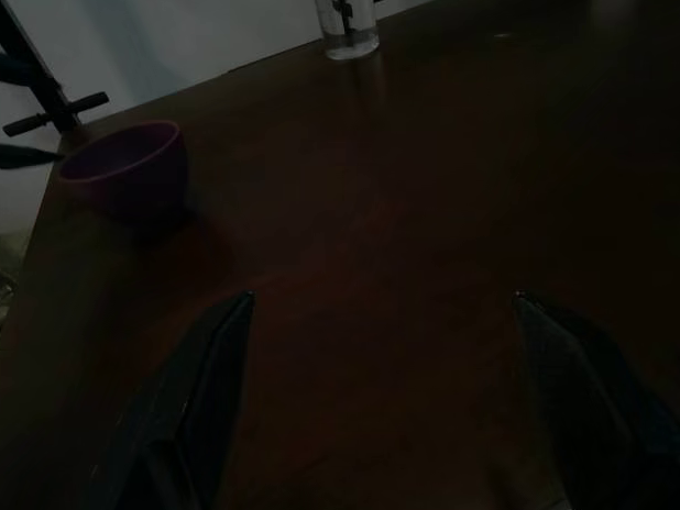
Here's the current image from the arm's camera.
Operator: The surface at 50,197 farther than the surface at 543,336 by?
A: 5.5 inches
B: 13.5 inches
C: 21.3 inches
D: 8.6 inches
Robot: B
Operator: Distance between the surface at 543,336 and the surface at 50,197 please
A: 37.3 inches
B: 19.0 inches
Robot: B
Operator: When you look at this picture and think about how far things are from the camera, which would you say is nearer, the surface at 121,375 or the surface at 406,145?
A: the surface at 406,145
B: the surface at 121,375
Robot: B
Operator: For my depth test, please say which of the surface at 296,88 and the surface at 594,418 is the farther object.
A: the surface at 594,418
B: the surface at 296,88
Robot: B
